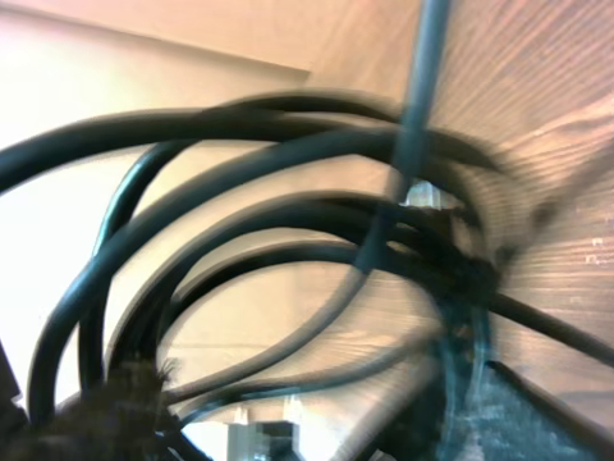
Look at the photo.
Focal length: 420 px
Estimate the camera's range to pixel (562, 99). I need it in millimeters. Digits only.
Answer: 266
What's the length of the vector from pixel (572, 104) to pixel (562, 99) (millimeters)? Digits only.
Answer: 10
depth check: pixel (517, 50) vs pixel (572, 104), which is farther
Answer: pixel (517, 50)
